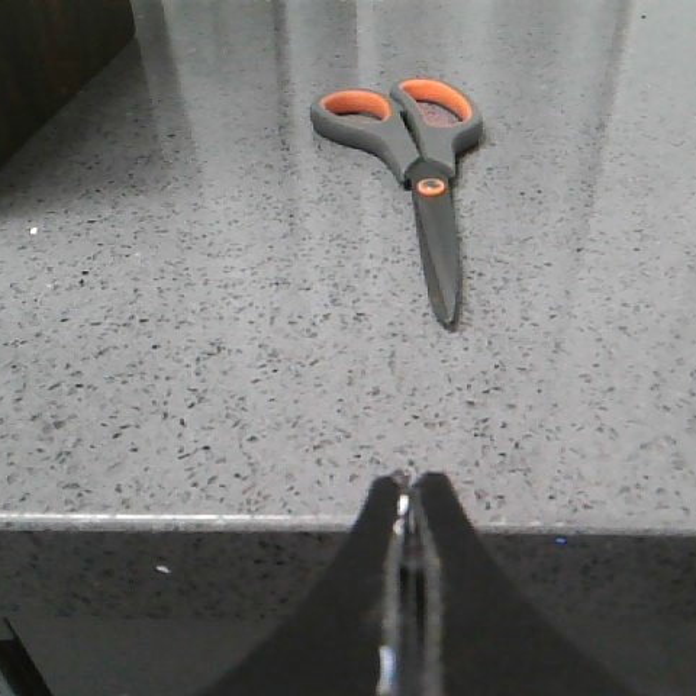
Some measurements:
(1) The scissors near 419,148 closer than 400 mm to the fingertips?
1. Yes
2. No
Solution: 1.
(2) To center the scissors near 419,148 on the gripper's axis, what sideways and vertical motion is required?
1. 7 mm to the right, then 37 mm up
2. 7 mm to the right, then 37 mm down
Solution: 1.
